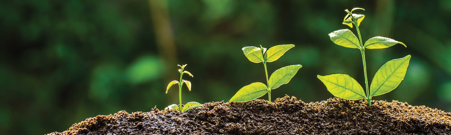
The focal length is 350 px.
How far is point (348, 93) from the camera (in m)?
0.319
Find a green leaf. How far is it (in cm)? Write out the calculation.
Position in the image: (342, 86)
Edge pixels: (316, 76), (364, 95)
Size in pixels = sqrt((364 - 316)^2 + (95 - 76)^2) = 52 px
True size: about 4.6 cm
Distance from the camera = focal length * true size / size in pixels = 350 * 4.6 / 52 = 31.0 cm
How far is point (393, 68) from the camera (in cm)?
32.1
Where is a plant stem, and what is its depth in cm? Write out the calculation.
Position in the image: (363, 59)
Edge pixels: (351, 14), (370, 104)
Size in pixels = sqrt((370 - 351)^2 + (104 - 14)^2) = 92 px
True size: about 8.2 cm
Distance from the camera = focal length * true size / size in pixels = 350 * 8.2 / 92 = 31.2 cm
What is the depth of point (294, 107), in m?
0.318
